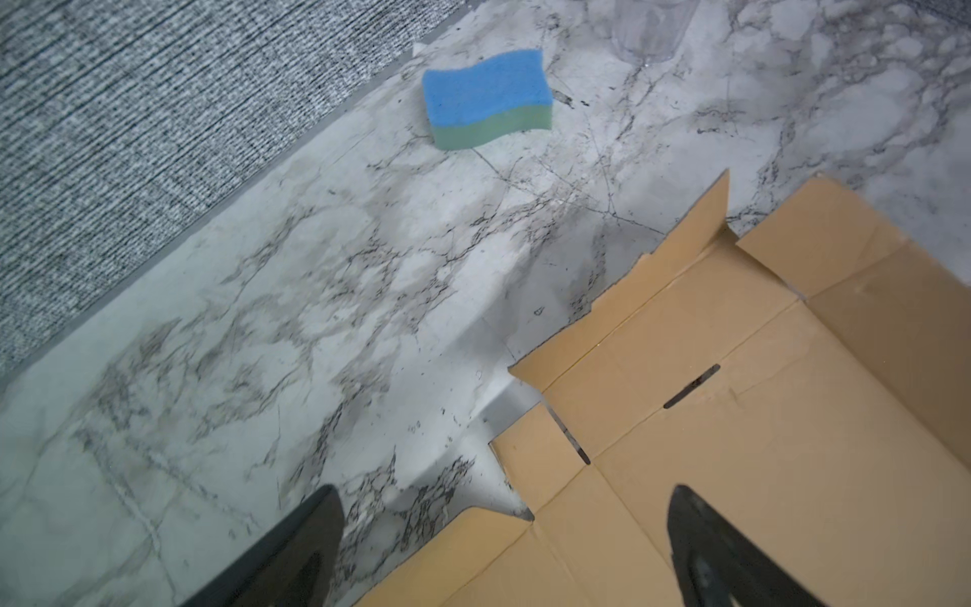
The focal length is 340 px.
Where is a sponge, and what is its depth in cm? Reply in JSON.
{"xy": [487, 99], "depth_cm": 29.4}
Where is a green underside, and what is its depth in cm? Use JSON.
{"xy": [531, 117], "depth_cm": 30.2}
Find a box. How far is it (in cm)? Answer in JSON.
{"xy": [817, 437], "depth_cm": 19.1}
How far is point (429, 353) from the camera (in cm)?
26.2
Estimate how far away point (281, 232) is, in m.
0.309
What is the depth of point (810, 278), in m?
0.187
